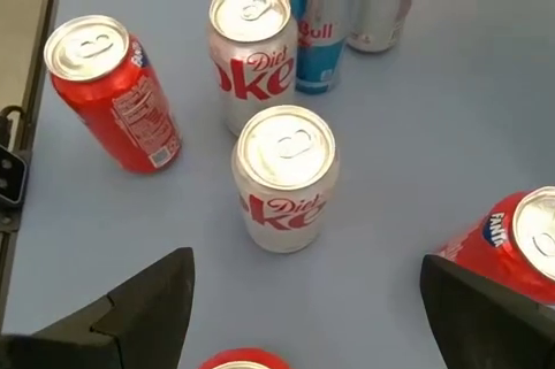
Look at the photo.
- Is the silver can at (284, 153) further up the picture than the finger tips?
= Yes
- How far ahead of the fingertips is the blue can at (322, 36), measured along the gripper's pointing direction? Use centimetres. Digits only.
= 23.8
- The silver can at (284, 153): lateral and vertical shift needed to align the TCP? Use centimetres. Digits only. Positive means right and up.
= -0.7, 1.1
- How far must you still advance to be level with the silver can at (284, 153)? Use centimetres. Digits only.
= 11.2
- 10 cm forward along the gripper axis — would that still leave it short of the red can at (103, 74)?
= Yes
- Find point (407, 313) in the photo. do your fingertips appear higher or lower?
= Higher
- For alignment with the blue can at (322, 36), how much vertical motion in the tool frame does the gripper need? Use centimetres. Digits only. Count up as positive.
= 8.2
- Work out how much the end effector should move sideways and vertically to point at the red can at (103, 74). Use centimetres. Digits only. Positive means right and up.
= -12.2, 5.4
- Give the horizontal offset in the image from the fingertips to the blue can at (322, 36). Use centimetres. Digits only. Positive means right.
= 2.5
